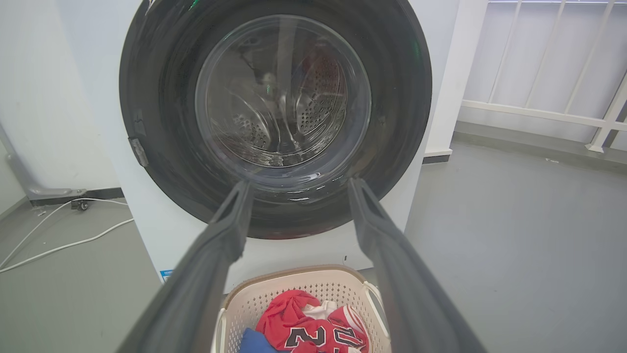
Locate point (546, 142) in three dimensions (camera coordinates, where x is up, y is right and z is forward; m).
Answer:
(0.168, 1.490, 1.453)

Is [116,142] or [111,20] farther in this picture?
[116,142]

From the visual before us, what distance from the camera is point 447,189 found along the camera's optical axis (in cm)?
109.0

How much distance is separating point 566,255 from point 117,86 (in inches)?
49.23

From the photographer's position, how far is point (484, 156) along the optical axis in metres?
1.380

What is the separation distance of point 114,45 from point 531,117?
208.1 centimetres

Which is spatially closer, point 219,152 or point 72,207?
point 219,152

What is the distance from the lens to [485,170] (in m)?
1.226

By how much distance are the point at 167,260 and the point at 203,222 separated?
0.158 m

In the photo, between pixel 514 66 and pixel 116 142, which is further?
pixel 514 66

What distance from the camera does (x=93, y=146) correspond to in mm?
912

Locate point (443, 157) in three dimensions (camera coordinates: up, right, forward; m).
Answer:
(0.068, 0.731, 1.317)

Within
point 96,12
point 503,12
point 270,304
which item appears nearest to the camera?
point 96,12

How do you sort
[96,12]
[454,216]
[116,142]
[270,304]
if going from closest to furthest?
[96,12], [116,142], [270,304], [454,216]

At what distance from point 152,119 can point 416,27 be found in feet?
1.356

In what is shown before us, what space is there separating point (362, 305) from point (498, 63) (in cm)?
176.0

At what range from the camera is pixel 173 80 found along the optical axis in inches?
13.78

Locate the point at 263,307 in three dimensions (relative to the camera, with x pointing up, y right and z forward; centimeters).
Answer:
(-30.9, -10.7, 53.3)

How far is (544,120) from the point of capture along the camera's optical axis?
1461mm

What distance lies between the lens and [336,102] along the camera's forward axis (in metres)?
0.466

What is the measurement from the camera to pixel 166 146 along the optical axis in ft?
1.250

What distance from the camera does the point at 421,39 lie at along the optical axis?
35.3 cm

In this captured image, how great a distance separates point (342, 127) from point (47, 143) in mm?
1123
